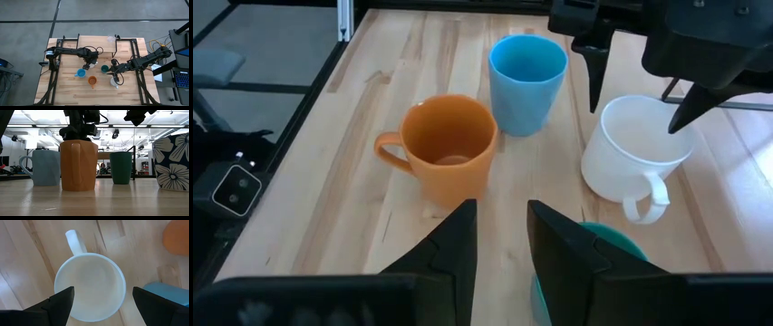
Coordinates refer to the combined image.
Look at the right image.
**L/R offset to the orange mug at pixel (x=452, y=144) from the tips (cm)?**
Left by 4.4 cm

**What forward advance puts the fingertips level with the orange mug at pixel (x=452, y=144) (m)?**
0.214 m

